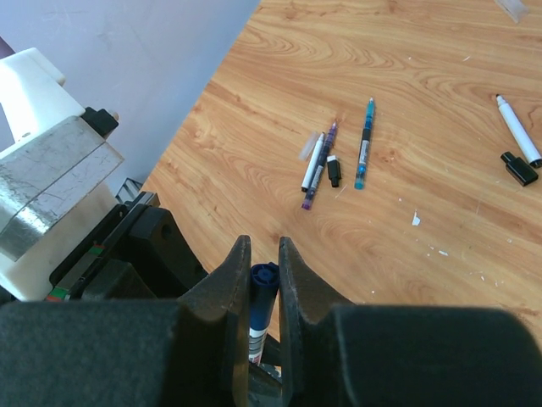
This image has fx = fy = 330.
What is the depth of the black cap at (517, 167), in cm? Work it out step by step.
Physical size ≈ 3.5 cm
Opposite edges: (503, 153), (532, 182)
Size in pixels = √((532 - 503)² + (182 - 153)²) = 41 px
Depth = focal length × physical size / size in pixels = 330 × 3.5 / 41 = 28.2 cm
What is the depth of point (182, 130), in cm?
64.5
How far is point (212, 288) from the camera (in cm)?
8.8
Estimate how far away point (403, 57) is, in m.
0.410
